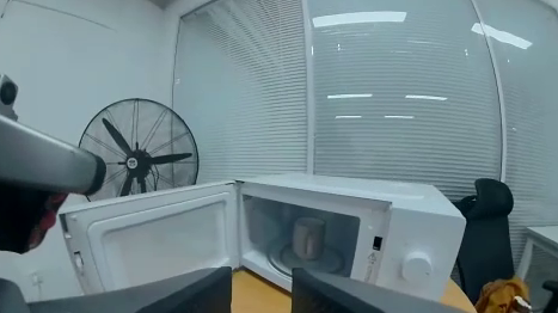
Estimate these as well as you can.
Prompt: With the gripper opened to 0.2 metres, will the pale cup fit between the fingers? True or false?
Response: true

